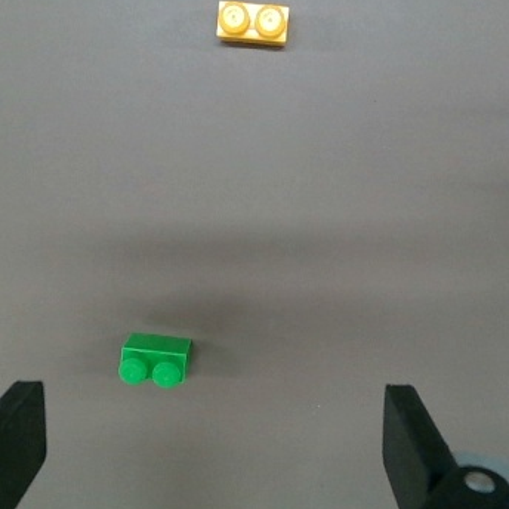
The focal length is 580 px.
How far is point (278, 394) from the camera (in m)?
0.593
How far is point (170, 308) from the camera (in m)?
0.580
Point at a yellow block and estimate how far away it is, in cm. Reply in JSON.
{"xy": [253, 24], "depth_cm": 50.0}
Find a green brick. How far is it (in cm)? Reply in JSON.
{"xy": [151, 357], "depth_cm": 54.5}
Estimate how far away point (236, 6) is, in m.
0.493
